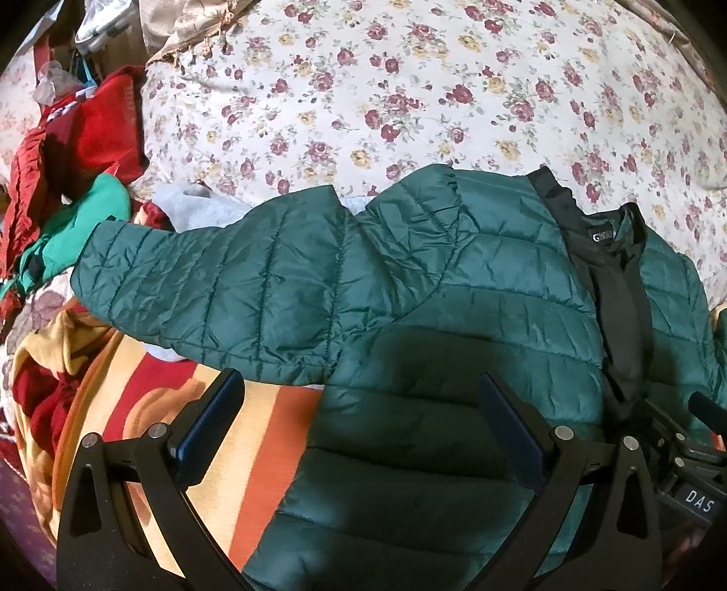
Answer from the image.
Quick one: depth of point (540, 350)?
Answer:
6.9 inches
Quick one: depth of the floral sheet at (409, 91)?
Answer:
10.1 inches
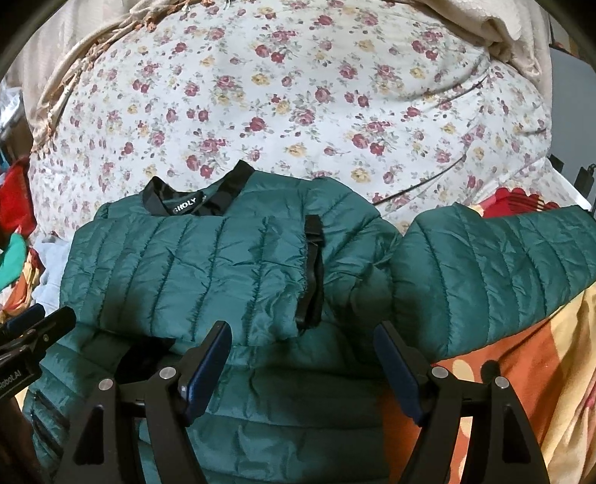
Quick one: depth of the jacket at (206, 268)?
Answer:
8.6 inches
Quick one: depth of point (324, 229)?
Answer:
9.5 inches
